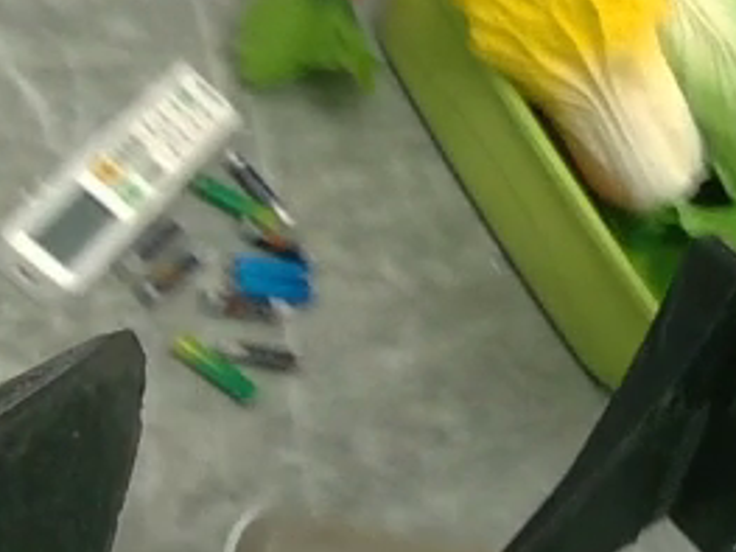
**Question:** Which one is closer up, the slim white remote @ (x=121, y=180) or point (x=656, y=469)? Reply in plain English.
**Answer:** Point (x=656, y=469), by the look of it.

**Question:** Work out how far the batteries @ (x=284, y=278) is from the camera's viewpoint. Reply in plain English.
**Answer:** Estimated at 530 millimeters.

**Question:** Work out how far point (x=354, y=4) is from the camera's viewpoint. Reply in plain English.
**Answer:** Estimated at 691 millimeters.

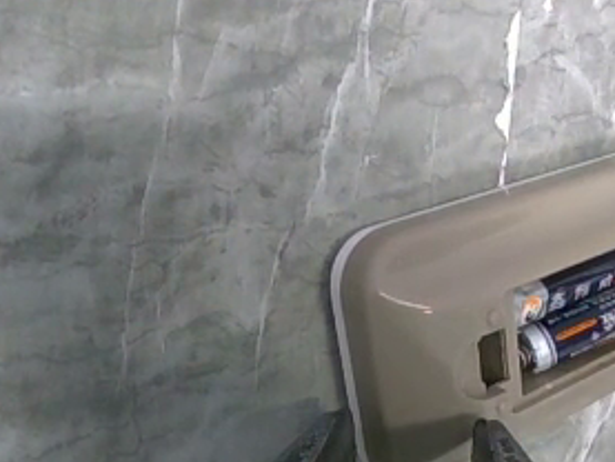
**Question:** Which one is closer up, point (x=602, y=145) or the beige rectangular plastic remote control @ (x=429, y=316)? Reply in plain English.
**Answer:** The beige rectangular plastic remote control @ (x=429, y=316), by the look of it.

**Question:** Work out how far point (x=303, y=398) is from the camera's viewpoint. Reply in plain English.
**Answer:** Estimated at 157 millimeters.

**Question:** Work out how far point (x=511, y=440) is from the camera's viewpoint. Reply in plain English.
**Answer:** Estimated at 124 millimeters.

